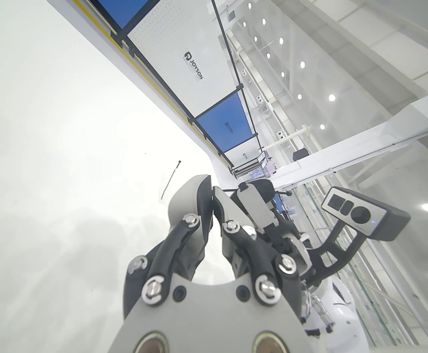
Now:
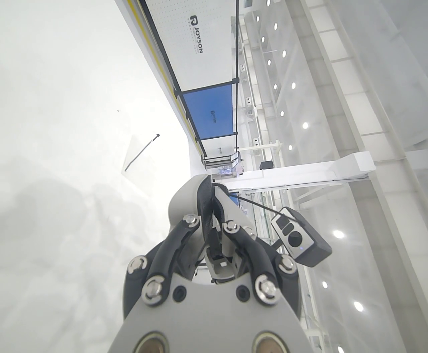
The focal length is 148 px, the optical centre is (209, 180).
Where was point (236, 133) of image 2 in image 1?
[255, 134]
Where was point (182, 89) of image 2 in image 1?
[194, 116]
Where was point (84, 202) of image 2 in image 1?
[137, 231]
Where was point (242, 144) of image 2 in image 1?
[266, 142]
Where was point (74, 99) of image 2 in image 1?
[114, 157]
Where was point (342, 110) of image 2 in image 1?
[374, 64]
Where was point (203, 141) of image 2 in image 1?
[226, 153]
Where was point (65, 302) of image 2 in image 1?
hidden
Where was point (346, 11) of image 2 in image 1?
out of view
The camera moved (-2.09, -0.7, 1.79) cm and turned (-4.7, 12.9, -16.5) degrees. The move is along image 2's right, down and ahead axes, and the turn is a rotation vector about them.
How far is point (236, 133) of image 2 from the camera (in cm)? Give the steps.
In image 1: (255, 134)
Lens distortion: small
Corrected for the turn = (255, 134) rotated by (4.7, -12.9, 16.5) degrees = (234, 133)
Disparity in x = 234 - 236 = -2 px, too small to triangulate
Depth by eye ~ 261.6 cm
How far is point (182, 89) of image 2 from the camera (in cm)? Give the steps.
In image 1: (194, 116)
Lens distortion: small
Corrected for the turn = (194, 116) rotated by (4.7, -12.9, 16.5) degrees = (181, 92)
Disparity in y = 92 - 89 = 3 px, too small to triangulate
Depth by eye ~ 185.1 cm
